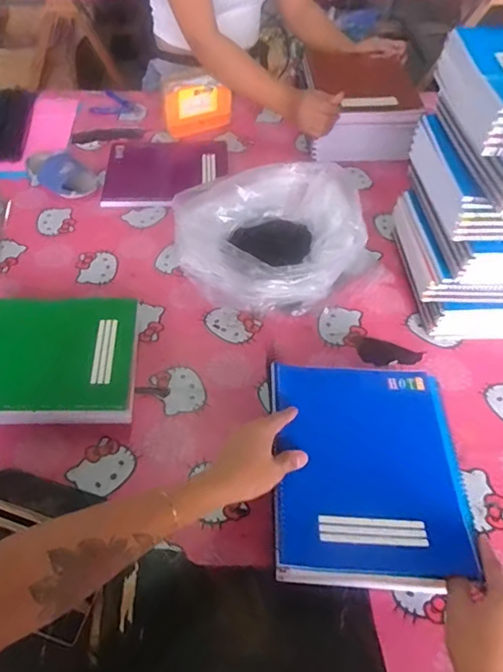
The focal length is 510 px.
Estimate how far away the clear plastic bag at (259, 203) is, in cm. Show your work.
Endpoints: (174, 238), (368, 238)
Physical size ≈ 31.2 cm
Apparent size = 368 − 174 = 194 px
Depth = focal length × physical size ÷ apparent size = 510 × 31.2 ÷ 194 = 82.0 cm
